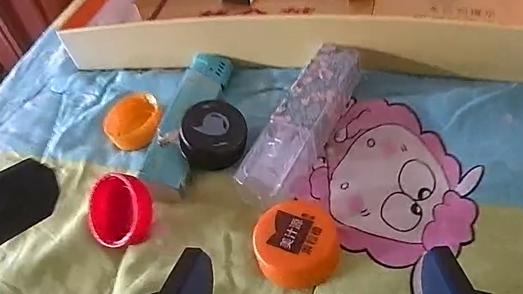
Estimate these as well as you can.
- For my lab report, what is the width of the orange cap at pixel (x=295, y=237)? I need it in inches. Return JSON.
- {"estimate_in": 1.1}
- Confirm or deny: the black lid is wider than 0.5 inches. Return JSON.
- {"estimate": true}
- Can you tell me which is farther away, the black lid or the orange cap at pixel (x=295, y=237)? Return JSON.
- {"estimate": "black lid"}
